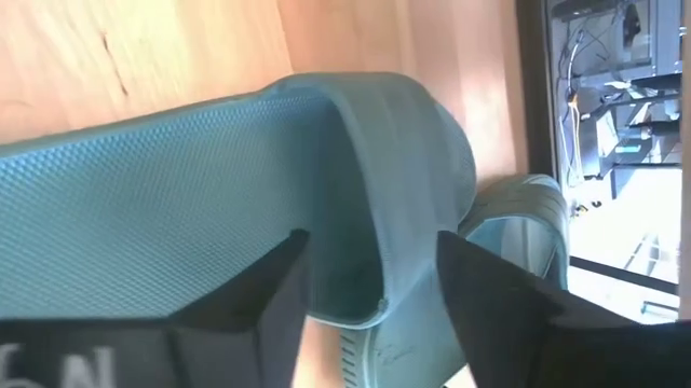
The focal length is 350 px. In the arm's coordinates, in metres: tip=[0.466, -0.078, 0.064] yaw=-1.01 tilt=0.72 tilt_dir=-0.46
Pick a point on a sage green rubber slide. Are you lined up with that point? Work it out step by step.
Sage green rubber slide: at (152, 199)
Spot straight below the gripper: (282, 232)
Error right in the image ≈ -0.054 m
Error up in the image ≈ 0.016 m
Image right, in the arm's axes = (cos(yaw), sin(yaw)) = (cos(-1.01), sin(-1.01)) = (0.532, -0.847)
Image up, in the arm's axes = (-sin(yaw), cos(yaw)) = (0.847, 0.532)
Move = error right × image right + error up × image up = -0.054 × (0.532, -0.847) + 0.016 × (0.847, 0.532) = (-0.015, 0.054) m
Goal = tip + move = (0.466, -0.078) + (-0.015, 0.054) = (0.451, -0.024) m
Length of the move = √((-0.015)² + 0.054²) = 0.056 m
Lined up (within 0.02 m)? 0.056 ≥ 0.02, so no
